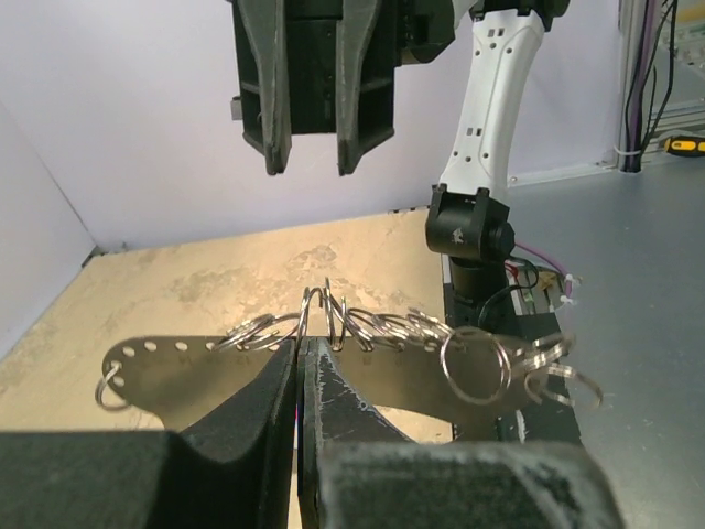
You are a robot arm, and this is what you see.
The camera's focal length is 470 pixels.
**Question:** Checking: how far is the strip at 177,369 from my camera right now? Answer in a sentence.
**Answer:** The estimated depth of the strip at 177,369 from the camera is 14.6 centimeters.

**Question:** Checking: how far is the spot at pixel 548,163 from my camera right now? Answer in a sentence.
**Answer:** The estimated depth of the spot at pixel 548,163 from the camera is 79.9 centimeters.

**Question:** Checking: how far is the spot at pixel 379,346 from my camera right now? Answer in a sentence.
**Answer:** The estimated depth of the spot at pixel 379,346 from the camera is 15.2 centimeters.

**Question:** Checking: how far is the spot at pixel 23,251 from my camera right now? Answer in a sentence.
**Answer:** The estimated depth of the spot at pixel 23,251 from the camera is 83.6 centimeters.

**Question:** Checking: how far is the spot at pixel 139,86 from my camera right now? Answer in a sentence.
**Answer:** The estimated depth of the spot at pixel 139,86 from the camera is 78.2 centimeters.

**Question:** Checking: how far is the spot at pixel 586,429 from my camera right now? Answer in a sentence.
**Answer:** The estimated depth of the spot at pixel 586,429 from the camera is 43.5 centimeters.

